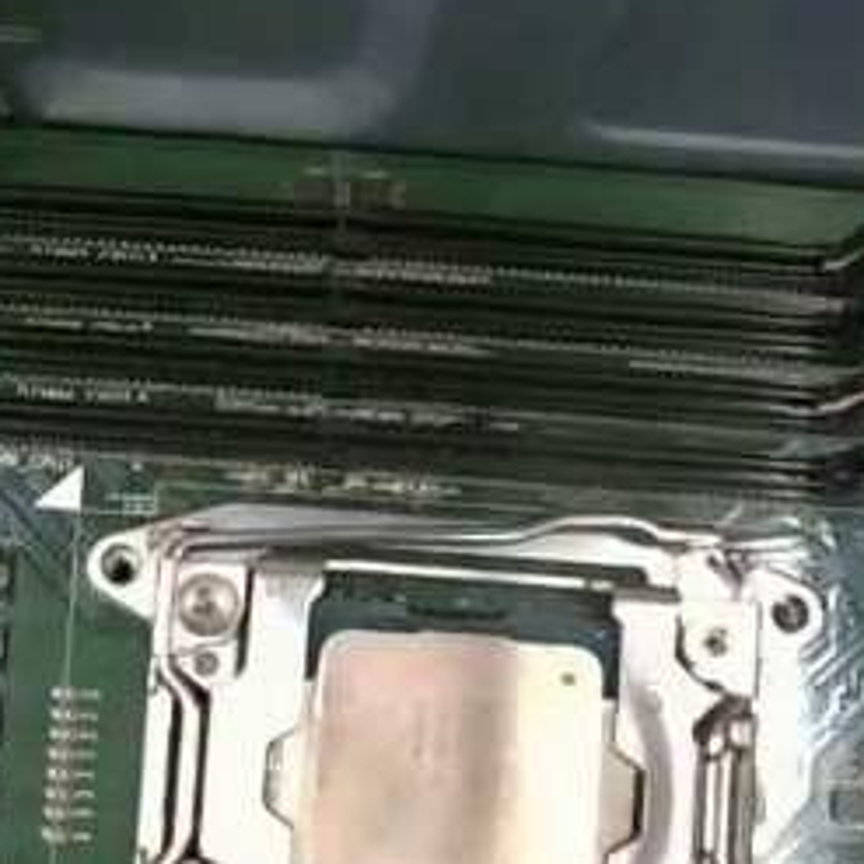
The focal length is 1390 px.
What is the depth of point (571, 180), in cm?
19.7
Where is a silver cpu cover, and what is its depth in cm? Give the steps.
Pixel: (442, 837)
Edge pixels: (149, 766), (752, 813)
Apparent size = √((752 - 149)² + (813 - 766)²) = 605 px
Real size ≈ 8.2 cm
Depth = focal length · real size / apparent size = 1390 · 8.2 / 605 = 18.8 cm
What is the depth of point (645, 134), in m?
0.193
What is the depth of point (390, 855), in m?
0.184
